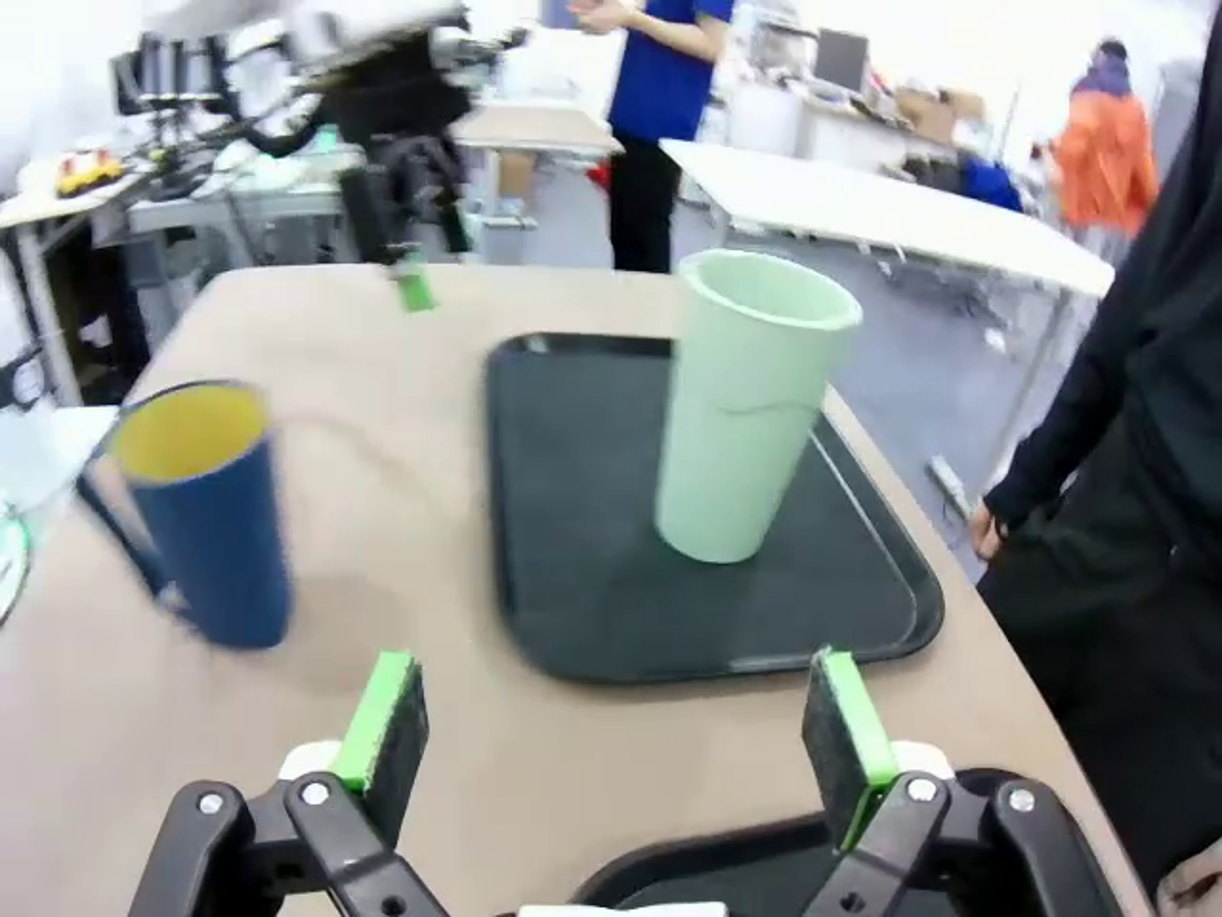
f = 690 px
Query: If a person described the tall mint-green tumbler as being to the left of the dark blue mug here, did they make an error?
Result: Yes
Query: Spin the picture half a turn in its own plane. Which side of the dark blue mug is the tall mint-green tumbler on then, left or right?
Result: Left
